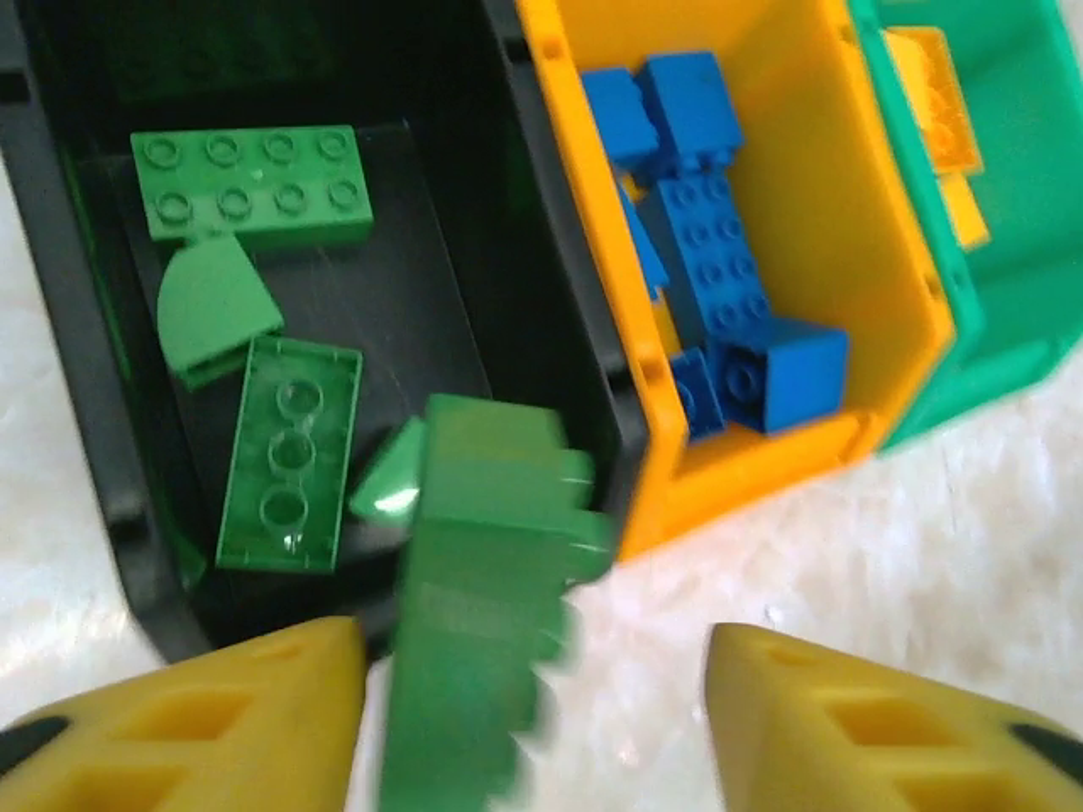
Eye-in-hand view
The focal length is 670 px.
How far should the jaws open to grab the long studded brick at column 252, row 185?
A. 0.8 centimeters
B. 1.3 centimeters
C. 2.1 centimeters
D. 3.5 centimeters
D.
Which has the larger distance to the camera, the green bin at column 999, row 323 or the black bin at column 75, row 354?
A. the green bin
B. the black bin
A.
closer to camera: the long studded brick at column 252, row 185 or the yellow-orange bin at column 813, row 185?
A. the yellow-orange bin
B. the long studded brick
B.
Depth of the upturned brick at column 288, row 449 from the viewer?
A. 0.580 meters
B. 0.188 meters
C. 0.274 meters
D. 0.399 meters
B.
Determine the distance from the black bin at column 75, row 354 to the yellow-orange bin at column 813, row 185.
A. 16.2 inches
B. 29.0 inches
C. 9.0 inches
C.
